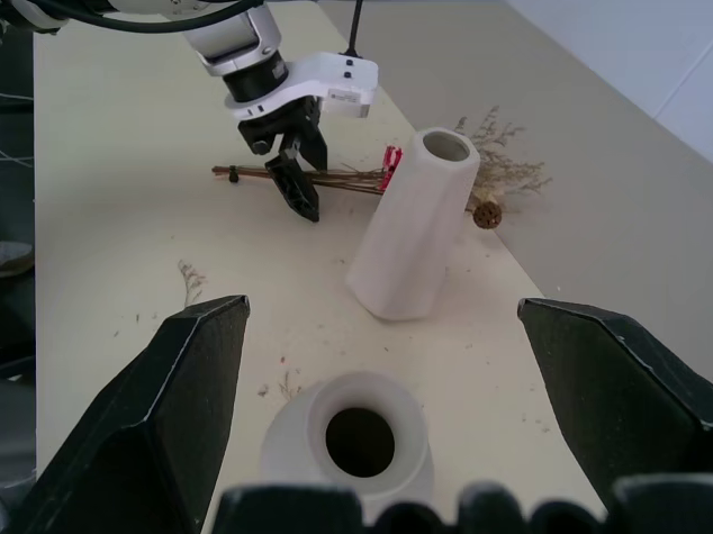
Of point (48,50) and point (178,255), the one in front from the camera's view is point (178,255).
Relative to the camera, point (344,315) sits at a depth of 35cm.
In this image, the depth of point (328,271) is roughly 38cm.
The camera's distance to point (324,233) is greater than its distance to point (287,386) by 9cm.
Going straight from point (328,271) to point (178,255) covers 12cm.
